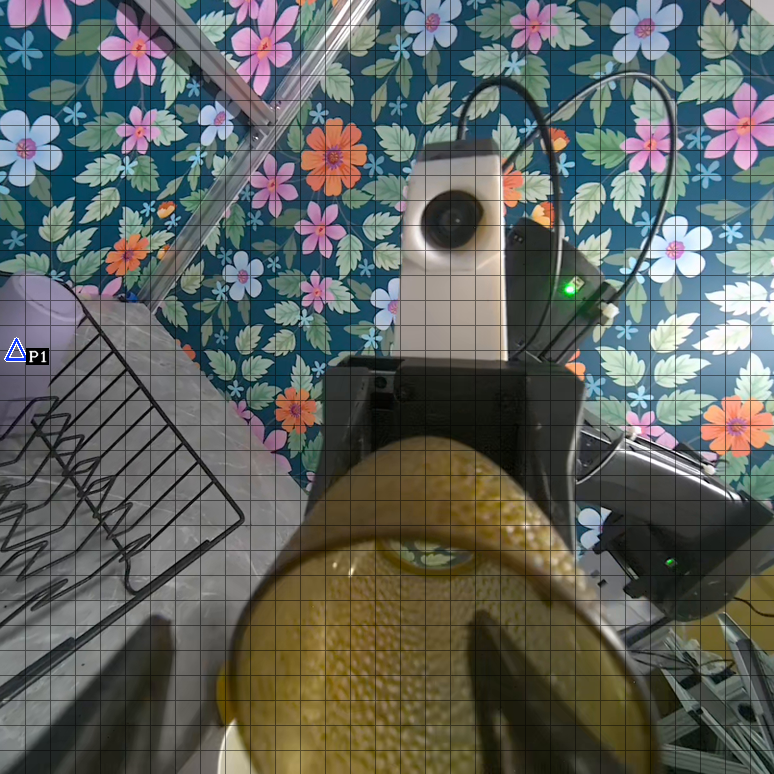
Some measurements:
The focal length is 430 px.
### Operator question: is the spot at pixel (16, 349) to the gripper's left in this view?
yes

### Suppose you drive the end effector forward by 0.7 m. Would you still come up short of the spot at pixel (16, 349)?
no

